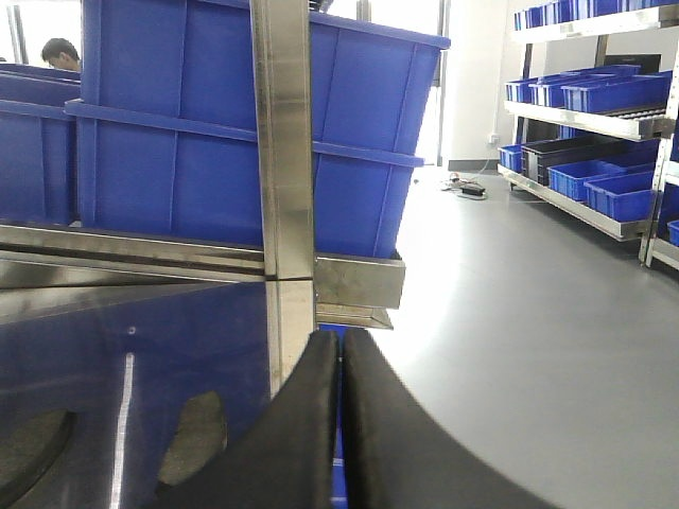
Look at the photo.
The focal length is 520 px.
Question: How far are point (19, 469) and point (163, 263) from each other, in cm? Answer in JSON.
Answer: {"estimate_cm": 37.5}

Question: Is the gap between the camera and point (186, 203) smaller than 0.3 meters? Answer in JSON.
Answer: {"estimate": false}

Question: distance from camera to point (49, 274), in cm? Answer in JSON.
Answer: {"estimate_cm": 64.0}

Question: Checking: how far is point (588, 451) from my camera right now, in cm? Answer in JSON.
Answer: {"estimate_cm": 161.9}

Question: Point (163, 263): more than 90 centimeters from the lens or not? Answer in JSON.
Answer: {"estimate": false}

